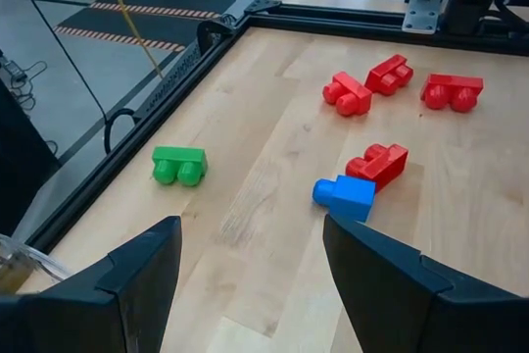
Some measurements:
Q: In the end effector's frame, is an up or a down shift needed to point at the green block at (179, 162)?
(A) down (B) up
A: A
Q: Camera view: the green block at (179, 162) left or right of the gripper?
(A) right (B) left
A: B
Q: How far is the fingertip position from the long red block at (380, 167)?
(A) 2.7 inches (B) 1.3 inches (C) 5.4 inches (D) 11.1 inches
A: D
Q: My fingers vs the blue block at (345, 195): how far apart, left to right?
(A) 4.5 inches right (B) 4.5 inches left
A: A
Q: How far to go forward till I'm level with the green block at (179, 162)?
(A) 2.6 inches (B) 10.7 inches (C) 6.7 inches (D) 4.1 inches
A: B
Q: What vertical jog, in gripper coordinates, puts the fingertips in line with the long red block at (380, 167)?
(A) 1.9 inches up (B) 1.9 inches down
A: B
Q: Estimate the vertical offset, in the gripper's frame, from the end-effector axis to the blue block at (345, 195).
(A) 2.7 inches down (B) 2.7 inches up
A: A
